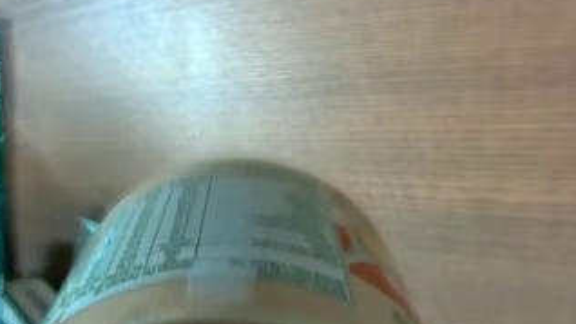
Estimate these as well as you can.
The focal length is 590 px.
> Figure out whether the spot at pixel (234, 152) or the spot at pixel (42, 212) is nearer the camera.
the spot at pixel (234, 152)
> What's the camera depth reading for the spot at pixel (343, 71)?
0.268 metres
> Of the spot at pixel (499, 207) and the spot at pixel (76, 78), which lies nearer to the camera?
the spot at pixel (499, 207)
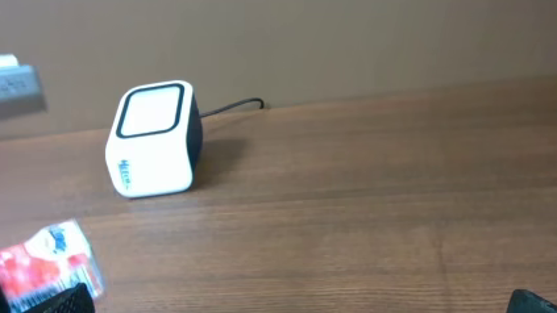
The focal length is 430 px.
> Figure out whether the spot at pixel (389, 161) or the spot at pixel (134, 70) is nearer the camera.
the spot at pixel (389, 161)
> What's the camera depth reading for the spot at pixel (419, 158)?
0.443 metres
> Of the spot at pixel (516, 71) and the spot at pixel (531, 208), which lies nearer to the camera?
the spot at pixel (531, 208)
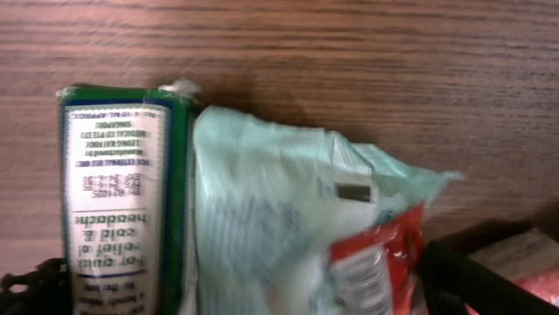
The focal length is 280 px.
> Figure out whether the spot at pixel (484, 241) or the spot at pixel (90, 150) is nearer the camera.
the spot at pixel (90, 150)
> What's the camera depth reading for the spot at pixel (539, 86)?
0.107 metres
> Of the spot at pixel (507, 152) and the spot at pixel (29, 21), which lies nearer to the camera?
the spot at pixel (29, 21)
